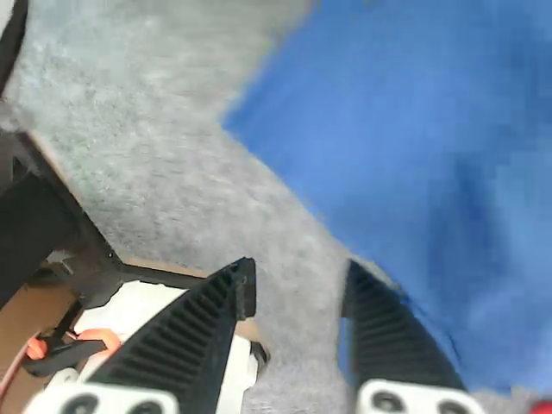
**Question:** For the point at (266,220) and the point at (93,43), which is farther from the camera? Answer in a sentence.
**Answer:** In this photo, of the point at (266,220) and the point at (93,43), the more distant one is the point at (266,220).

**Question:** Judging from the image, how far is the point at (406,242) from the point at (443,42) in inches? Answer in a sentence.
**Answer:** In the real scene, the point at (406,242) and the point at (443,42) are separated by 3.7 in, point to point.

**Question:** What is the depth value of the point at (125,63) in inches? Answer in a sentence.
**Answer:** The estimated depth of the point at (125,63) from the camera is 6.3 in.

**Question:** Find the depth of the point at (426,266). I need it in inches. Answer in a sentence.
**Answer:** The point at (426,266) has a depth from the camera of 8.0 in.

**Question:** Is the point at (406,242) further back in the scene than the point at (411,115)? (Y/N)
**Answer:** Y

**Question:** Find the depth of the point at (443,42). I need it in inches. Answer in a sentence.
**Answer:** The range from the camera to the point at (443,42) is 5.8 in.

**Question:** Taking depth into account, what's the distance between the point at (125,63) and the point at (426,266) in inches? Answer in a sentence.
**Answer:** Measured point to point, the point at (125,63) and the point at (426,266) are 6.8 in apart.

